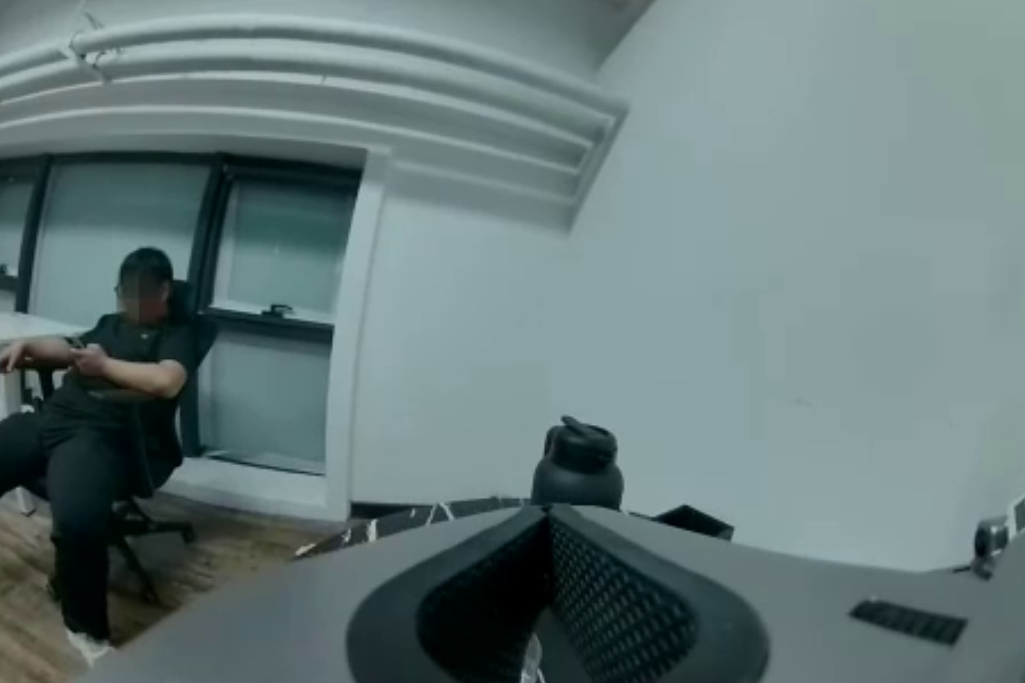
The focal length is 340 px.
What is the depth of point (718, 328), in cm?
73.1
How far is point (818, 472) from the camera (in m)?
0.466
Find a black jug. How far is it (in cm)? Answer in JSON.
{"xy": [577, 470], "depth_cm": 45.6}
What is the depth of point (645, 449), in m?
0.915
